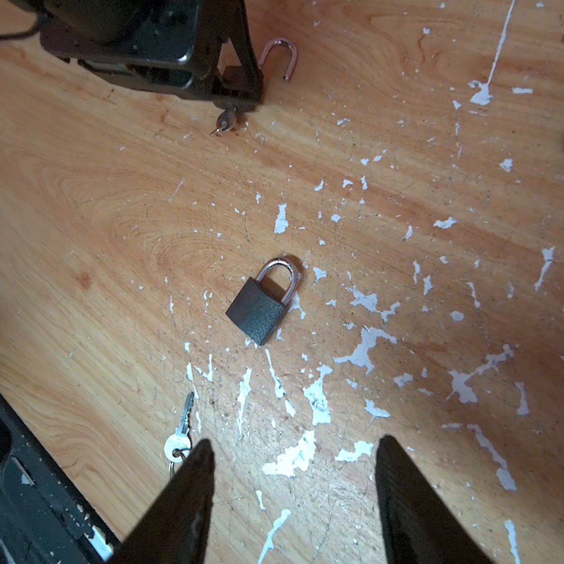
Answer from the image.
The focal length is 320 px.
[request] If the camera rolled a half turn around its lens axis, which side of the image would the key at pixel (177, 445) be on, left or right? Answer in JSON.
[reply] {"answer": "right"}
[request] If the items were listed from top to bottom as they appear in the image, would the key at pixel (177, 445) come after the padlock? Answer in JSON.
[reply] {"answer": "yes"}
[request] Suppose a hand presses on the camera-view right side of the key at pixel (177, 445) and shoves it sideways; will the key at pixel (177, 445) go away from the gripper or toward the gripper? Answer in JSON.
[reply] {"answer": "away from the gripper"}
